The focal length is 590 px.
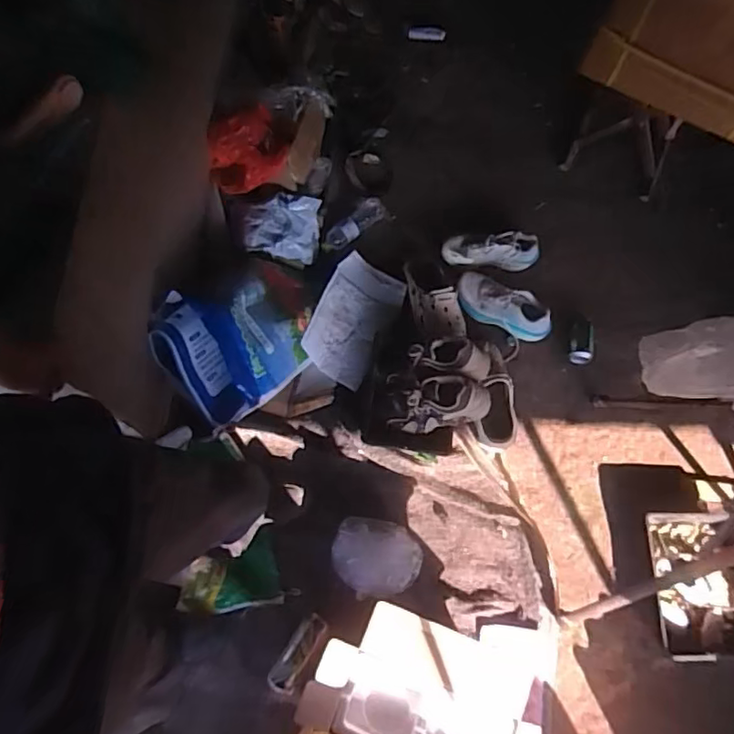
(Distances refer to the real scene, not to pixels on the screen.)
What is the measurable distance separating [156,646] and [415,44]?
187.0cm

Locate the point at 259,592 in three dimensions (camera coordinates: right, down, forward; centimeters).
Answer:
(-24.4, 51.0, 133.5)

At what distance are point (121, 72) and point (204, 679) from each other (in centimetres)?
121.8

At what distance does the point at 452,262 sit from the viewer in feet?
5.391

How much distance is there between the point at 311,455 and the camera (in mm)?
1451

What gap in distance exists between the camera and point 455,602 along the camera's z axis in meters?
1.362

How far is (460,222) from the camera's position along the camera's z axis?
188.3 cm

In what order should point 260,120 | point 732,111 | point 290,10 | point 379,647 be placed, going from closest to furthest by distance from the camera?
point 379,647 < point 732,111 < point 260,120 < point 290,10

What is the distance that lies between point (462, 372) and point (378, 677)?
2.195 ft

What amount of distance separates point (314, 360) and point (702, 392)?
2.932ft

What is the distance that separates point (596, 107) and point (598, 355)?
71.6 centimetres

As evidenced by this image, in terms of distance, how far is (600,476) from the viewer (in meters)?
1.496

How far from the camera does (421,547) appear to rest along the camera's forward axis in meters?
1.393

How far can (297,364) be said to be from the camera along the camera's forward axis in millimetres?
1442

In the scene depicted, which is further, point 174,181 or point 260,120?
point 260,120

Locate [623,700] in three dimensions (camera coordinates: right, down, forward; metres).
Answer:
(0.576, 0.750, 1.326)

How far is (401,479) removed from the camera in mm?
1437

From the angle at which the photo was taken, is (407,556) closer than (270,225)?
Yes

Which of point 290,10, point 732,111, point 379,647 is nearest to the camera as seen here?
point 379,647

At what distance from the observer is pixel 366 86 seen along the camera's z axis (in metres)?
1.854

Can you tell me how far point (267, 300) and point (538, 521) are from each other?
34.02 inches

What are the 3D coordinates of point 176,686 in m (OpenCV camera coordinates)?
(-0.277, 0.464, 0.856)

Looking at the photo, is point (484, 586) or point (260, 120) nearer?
point (484, 586)
